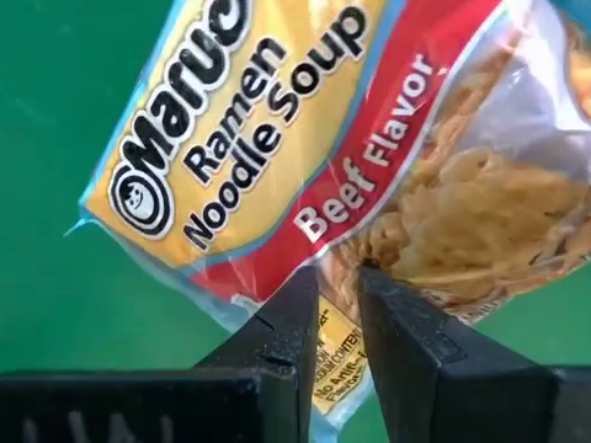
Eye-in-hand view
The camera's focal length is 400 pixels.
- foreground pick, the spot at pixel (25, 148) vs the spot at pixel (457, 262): spot at pixel (457, 262)
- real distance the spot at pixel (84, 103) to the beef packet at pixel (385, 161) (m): 0.096
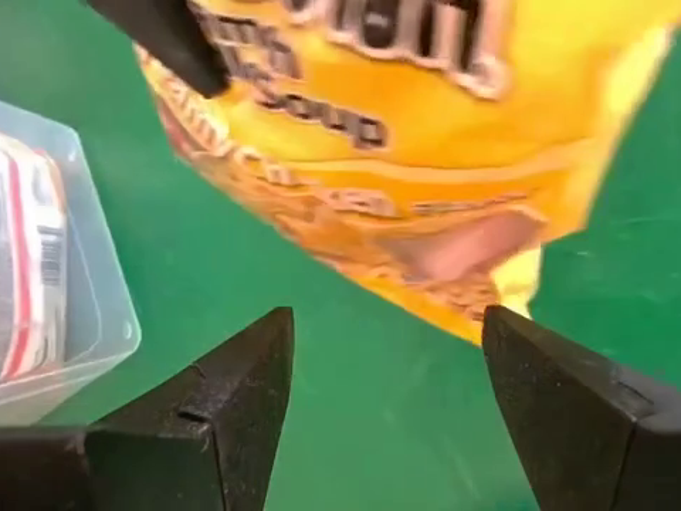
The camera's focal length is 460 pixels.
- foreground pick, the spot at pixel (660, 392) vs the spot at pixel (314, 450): spot at pixel (660, 392)
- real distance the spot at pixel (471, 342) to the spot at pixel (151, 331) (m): 0.161
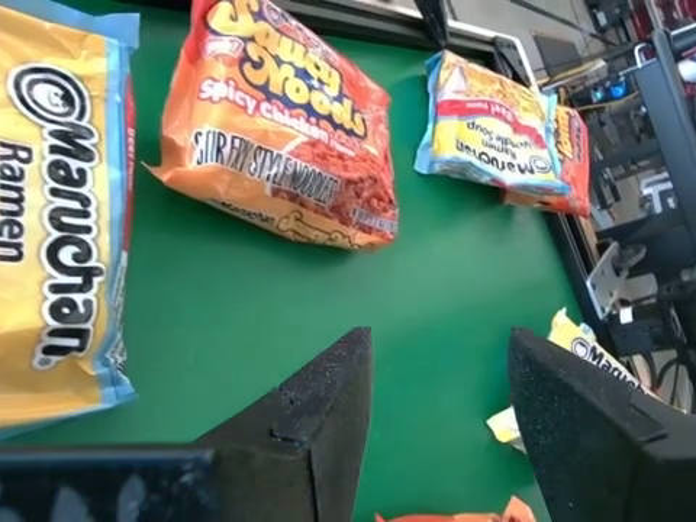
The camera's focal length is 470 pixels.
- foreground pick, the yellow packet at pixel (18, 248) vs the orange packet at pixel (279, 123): yellow packet
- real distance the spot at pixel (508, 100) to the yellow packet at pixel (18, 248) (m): 0.372
